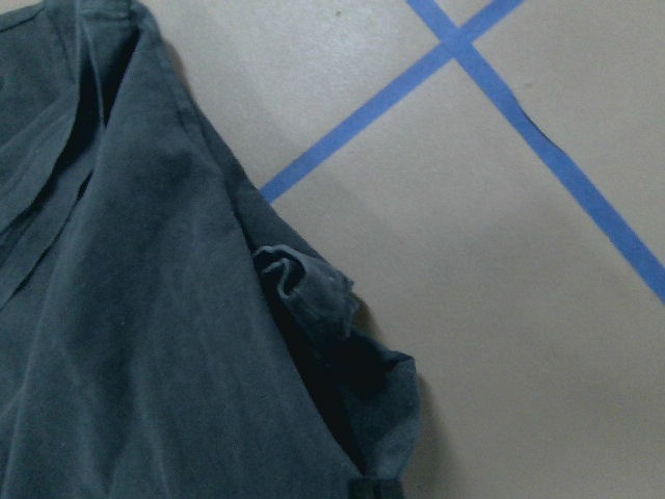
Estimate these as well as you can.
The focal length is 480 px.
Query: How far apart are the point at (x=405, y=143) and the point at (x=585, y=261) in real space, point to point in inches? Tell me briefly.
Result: Straight line: 3.8 inches.
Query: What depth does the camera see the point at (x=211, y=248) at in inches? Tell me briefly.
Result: The depth is 8.5 inches.
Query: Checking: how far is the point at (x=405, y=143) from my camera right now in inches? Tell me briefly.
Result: Depth: 9.0 inches.
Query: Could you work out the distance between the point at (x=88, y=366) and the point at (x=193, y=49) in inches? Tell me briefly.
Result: roughly 6.7 inches
